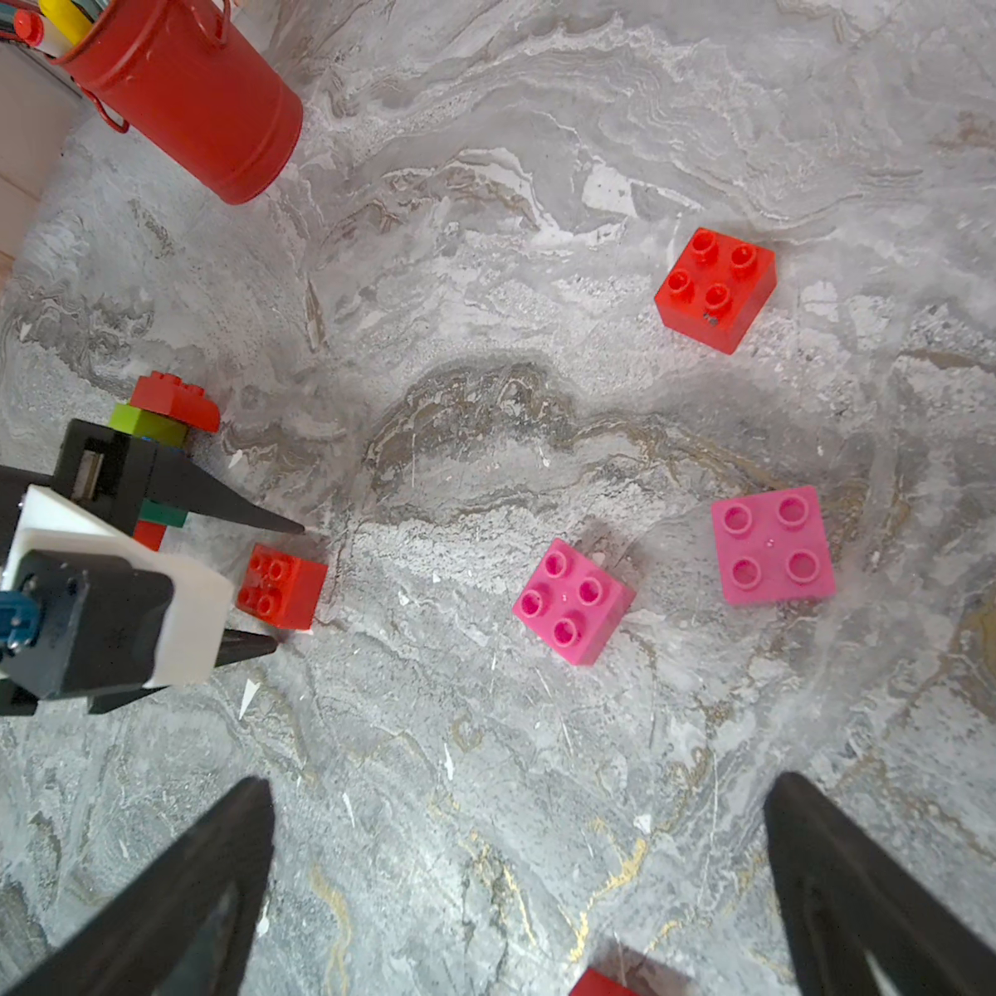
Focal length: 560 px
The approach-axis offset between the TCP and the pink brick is 10.4 centimetres.
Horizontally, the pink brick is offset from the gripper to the right.
